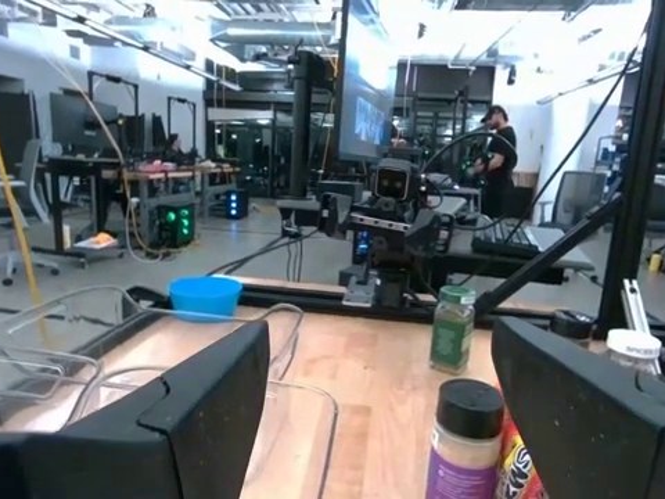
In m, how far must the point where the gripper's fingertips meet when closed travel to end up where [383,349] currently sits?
0.546

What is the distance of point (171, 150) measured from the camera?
493.5 cm

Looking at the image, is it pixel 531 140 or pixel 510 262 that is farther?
pixel 531 140

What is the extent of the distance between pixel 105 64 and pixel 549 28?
4946mm

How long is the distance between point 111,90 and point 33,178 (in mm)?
1739

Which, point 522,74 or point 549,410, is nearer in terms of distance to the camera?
point 549,410

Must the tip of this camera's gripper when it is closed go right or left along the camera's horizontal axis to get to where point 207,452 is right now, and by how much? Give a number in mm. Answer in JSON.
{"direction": "left", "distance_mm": 31}

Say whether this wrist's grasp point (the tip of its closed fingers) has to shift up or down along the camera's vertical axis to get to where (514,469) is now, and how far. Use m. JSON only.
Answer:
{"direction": "down", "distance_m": 0.115}

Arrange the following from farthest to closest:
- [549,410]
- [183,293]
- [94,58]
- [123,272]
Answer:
[94,58]
[123,272]
[183,293]
[549,410]

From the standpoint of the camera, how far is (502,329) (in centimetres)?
10.2

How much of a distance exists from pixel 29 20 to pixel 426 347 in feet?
18.744

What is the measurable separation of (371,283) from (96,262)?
3752 millimetres

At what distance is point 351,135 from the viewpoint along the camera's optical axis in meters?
1.168

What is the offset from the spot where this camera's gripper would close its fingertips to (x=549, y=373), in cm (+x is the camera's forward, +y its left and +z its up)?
(-2.7, -2.9, -0.3)

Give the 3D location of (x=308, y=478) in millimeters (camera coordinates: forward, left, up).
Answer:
(372, 20, -192)

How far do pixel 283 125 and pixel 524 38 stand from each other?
113.16 inches

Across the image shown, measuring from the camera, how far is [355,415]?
47.0 centimetres

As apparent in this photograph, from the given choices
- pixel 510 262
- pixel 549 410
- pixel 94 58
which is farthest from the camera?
pixel 94 58

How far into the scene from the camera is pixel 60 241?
12.417 feet

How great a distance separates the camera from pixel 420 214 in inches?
22.65

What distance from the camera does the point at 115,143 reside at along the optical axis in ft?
13.667

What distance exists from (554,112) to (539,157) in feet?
1.671

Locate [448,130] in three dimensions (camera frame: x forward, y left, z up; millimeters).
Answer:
(5093, -1314, 1344)

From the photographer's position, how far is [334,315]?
771 millimetres

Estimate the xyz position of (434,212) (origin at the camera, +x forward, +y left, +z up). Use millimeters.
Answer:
(570, -129, 46)

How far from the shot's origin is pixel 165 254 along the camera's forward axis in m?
4.340

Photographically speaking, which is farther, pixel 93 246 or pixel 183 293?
pixel 93 246
